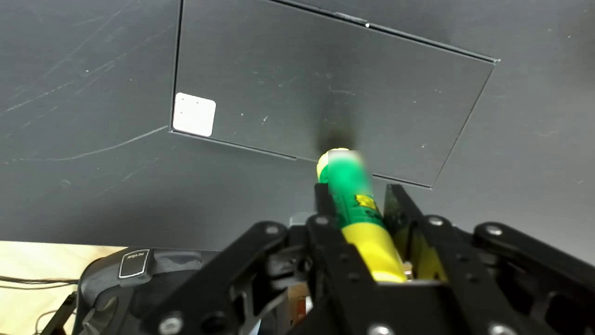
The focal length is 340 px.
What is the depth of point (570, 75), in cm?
29.9
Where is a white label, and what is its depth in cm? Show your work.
Pixel: (193, 107)
Edges: (174, 110), (214, 119)
Apparent span = sqrt((214 - 174)^2 + (119 - 110)^2) = 41 px
Actual span: about 2.7 cm
Depth = focal length * actual span / apparent span = 340 * 2.7 / 41 = 22.4 cm
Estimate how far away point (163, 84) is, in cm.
29.5
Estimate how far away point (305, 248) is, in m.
0.120
